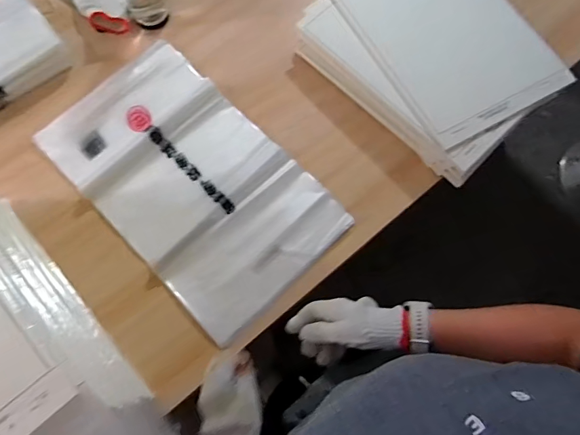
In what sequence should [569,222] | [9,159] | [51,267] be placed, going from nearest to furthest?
1. [51,267]
2. [9,159]
3. [569,222]

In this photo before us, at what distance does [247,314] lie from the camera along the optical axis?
59.8 centimetres

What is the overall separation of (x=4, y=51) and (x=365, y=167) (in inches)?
25.39

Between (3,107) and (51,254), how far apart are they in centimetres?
28.1

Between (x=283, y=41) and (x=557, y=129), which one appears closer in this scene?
(x=283, y=41)

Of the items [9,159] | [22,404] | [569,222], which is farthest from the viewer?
[569,222]

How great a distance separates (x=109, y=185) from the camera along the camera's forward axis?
2.123ft

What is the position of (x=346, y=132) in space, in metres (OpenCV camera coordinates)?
(0.097, -0.148, 0.691)

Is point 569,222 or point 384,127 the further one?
point 569,222

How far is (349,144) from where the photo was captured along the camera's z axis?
686 millimetres

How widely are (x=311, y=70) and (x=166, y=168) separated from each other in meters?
0.31

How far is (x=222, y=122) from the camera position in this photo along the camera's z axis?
0.68 metres

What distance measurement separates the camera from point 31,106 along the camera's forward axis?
2.269 ft

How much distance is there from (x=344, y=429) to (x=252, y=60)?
0.62m

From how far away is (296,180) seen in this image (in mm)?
649

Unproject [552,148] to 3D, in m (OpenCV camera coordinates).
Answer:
(0.932, -0.245, 1.422)

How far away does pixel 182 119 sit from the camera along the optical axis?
678 millimetres

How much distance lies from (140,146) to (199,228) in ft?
0.59

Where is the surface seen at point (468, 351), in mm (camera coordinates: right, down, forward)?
(201, 151, 452)

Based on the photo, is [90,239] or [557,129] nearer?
[90,239]

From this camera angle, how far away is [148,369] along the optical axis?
579mm

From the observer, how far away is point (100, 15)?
702mm

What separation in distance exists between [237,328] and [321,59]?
47.2cm
